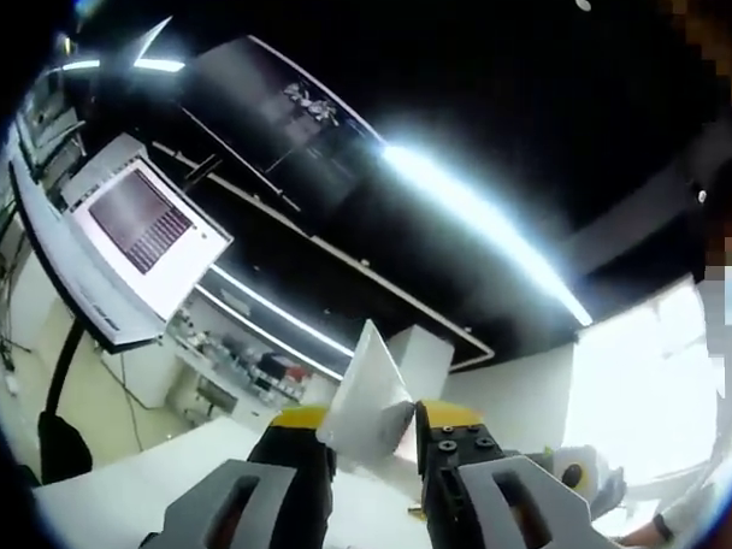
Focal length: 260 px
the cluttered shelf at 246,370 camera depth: 4.49 meters
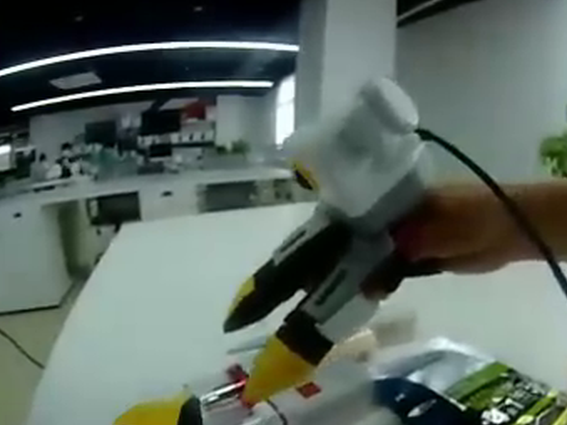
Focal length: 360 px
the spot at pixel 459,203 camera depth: 0.20 meters
